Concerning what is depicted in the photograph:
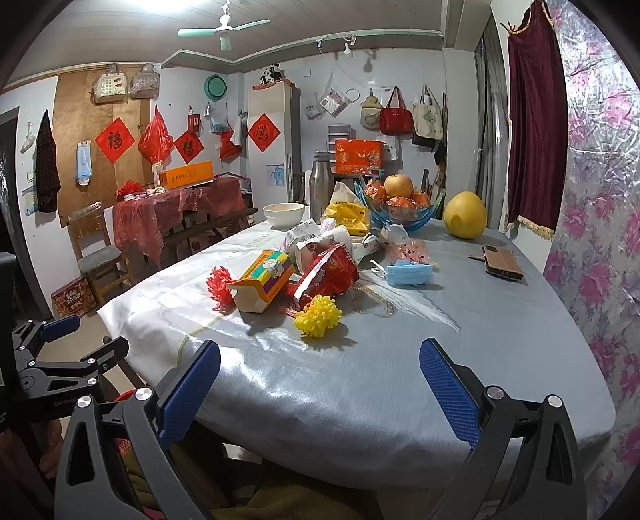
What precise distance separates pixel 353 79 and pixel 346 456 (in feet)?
9.598

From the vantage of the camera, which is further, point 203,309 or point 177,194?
point 177,194

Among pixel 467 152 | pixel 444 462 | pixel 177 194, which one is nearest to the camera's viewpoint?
pixel 444 462

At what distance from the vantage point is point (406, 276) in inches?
14.02

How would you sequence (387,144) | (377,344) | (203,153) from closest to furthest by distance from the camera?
(377,344) → (387,144) → (203,153)

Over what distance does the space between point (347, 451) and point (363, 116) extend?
2.671 meters

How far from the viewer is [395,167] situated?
2313 mm

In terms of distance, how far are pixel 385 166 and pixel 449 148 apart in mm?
705

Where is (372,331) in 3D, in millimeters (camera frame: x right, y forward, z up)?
(58, 275, -68)

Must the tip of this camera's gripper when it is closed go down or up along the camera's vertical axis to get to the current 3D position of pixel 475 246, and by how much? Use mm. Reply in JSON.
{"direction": "up", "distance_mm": 102}

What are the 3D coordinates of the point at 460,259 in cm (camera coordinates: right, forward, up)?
(28.8, 45.6, 2.6)

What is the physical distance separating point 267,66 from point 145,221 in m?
2.394

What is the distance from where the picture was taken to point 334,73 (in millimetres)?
2067

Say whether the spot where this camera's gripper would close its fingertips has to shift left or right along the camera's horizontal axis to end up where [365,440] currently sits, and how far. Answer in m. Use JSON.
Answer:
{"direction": "right", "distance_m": 0.032}

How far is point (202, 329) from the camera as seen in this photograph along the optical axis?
10.65 inches

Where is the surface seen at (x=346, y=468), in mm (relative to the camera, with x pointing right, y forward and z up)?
(19, 151, -157)

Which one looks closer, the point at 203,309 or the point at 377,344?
the point at 377,344

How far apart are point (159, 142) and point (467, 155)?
9.824 ft

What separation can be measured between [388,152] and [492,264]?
7.104 feet

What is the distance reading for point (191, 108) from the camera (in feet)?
6.839

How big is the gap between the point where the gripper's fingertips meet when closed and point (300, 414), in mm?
95

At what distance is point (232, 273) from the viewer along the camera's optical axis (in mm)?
416

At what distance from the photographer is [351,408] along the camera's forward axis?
181mm

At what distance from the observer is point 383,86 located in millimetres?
1958

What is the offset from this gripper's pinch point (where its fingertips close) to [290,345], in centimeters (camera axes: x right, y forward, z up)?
(-3.5, 12.7, -4.2)

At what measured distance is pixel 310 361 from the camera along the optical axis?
234 millimetres

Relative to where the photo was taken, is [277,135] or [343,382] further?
[277,135]
